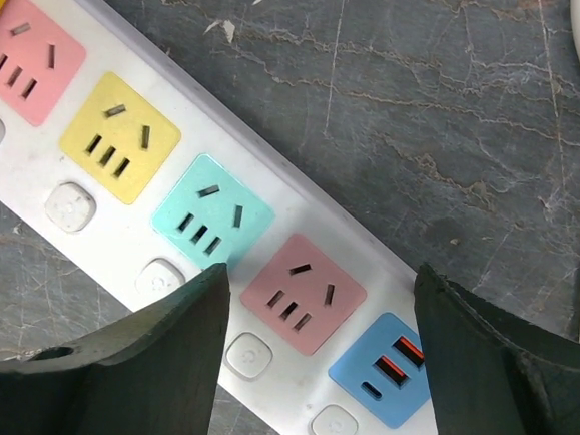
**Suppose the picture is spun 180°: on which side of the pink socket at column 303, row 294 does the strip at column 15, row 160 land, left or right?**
right

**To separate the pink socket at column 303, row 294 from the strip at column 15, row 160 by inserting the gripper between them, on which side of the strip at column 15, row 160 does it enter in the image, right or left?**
right

